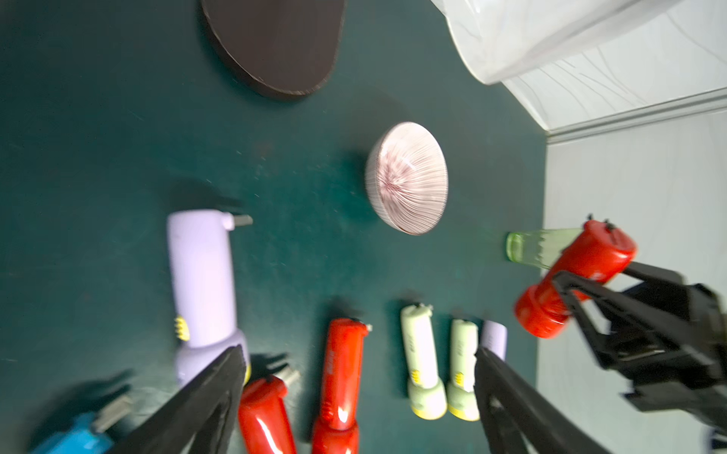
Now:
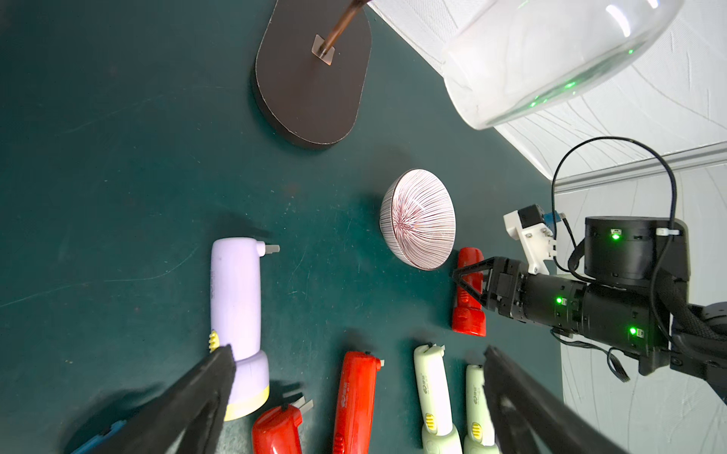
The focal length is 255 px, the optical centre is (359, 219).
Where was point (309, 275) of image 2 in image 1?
[288, 245]
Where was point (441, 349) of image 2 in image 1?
[428, 309]
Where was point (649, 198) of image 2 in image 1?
[645, 149]
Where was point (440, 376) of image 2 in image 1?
[427, 335]
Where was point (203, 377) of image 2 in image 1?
on the gripper
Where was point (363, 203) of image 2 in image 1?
[346, 162]
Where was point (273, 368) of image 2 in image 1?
[255, 343]
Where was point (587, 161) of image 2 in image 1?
[586, 109]
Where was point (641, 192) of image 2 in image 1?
[638, 142]
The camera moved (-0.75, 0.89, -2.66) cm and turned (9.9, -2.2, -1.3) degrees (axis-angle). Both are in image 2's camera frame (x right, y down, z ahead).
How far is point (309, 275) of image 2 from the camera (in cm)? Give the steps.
Match in image 1: (288, 245)
Lens distortion: small
With the camera's turn undone = (288, 245) rotated by (-9.9, 2.2, 1.3) degrees = (295, 289)
Disparity in x = 295 − 309 = -14 px
Pixels from centre = 295 − 359 = -64 px
Depth = (focal length × move right − pixels from centre × move ahead) / disparity = (255 × (-0.75) − (-64) × (-2.66)) / (-14) = (-191.25 − 170.24) / (-14) = -361.49 / (-14) = 25.8 cm
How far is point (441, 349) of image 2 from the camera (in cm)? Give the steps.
Match in image 1: (428, 309)
Lens distortion: small, but non-square pixels can throw off triangulation
Depth by eye ≈ 32.6 cm
